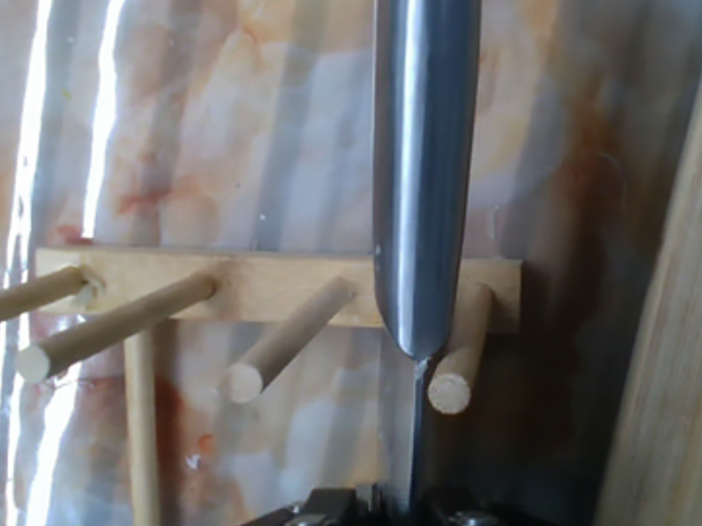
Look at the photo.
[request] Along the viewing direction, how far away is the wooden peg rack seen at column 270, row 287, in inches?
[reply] 11.0 inches.
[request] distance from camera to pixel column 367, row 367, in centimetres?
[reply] 29.0 centimetres.
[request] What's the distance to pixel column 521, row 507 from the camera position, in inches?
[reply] 11.3 inches.
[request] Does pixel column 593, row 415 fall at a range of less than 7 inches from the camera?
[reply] No.
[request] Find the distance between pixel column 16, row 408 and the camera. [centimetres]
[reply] 32.0 centimetres.
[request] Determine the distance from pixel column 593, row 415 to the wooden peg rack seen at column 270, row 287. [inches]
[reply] 4.4 inches.
